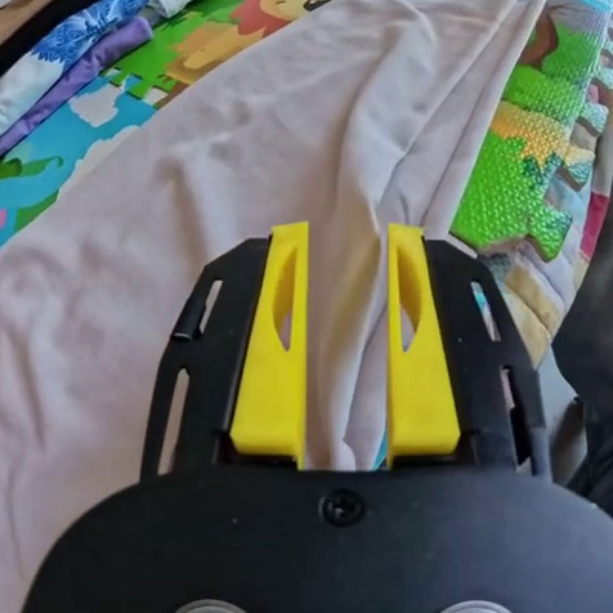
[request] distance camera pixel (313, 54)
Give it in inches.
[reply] It's roughly 13.1 in from the lens.
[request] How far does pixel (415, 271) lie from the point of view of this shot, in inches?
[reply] 3.8 in.
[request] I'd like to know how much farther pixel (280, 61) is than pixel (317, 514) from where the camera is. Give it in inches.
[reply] I'd say 11.3 in.
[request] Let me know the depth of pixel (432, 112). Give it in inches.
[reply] Roughly 10.8 in from the viewpoint.
